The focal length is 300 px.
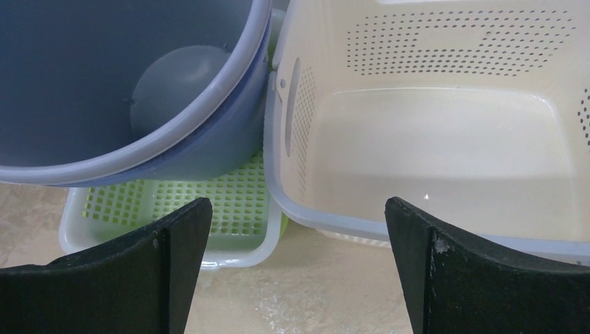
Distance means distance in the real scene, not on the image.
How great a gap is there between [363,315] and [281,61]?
310mm

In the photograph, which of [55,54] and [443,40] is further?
[443,40]

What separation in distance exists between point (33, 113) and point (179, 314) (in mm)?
270

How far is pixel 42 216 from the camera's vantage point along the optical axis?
0.481 meters

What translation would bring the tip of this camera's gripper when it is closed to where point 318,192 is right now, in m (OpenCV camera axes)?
(0.026, 0.014, 0.273)

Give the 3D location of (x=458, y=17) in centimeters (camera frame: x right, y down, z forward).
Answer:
(17.7, -17.2, 33.2)

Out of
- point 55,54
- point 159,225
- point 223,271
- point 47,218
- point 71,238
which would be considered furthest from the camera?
point 47,218

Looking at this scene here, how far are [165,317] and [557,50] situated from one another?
47.5cm

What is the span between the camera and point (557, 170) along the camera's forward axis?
388 mm

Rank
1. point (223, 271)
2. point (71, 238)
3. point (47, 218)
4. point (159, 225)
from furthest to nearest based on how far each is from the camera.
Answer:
point (47, 218), point (223, 271), point (71, 238), point (159, 225)

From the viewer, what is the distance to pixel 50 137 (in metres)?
0.273

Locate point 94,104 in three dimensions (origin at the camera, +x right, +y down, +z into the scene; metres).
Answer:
(-0.234, -0.075, 0.338)

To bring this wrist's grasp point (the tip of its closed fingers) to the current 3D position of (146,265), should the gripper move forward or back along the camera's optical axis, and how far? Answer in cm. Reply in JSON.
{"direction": "back", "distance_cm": 6.2}

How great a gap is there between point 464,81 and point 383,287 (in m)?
0.311

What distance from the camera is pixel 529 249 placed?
0.652 feet

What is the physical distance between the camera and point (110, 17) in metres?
0.341

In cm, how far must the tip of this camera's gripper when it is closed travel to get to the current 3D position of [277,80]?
16.0

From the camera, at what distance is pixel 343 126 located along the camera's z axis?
17.66 inches

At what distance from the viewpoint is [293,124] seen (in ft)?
1.093

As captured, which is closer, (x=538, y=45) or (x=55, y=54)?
(x=55, y=54)

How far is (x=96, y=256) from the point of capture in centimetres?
7.8

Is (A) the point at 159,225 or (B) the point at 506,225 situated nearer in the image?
(A) the point at 159,225

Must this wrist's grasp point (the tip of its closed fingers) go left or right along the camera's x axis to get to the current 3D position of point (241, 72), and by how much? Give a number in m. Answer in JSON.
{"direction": "left", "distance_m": 0.036}

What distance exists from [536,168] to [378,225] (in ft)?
1.018

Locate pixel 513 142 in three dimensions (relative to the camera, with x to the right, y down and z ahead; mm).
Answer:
(292, -39, 407)

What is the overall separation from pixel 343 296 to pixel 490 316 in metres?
0.337

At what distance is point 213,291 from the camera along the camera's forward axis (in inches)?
15.92
